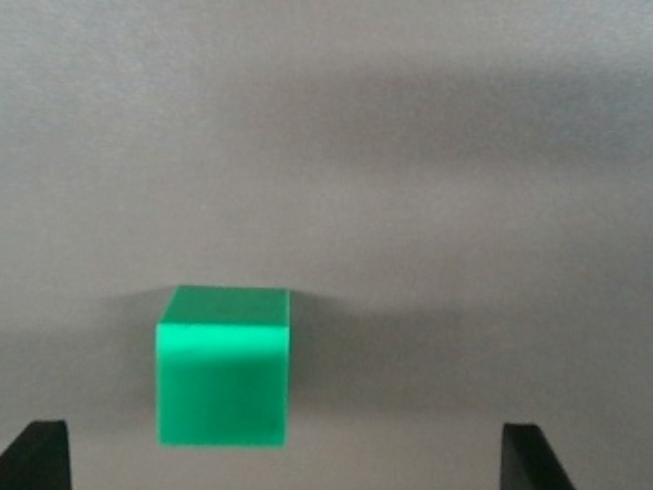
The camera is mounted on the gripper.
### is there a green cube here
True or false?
True.

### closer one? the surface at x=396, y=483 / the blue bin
Not in the image.

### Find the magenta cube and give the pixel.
Not in frame.

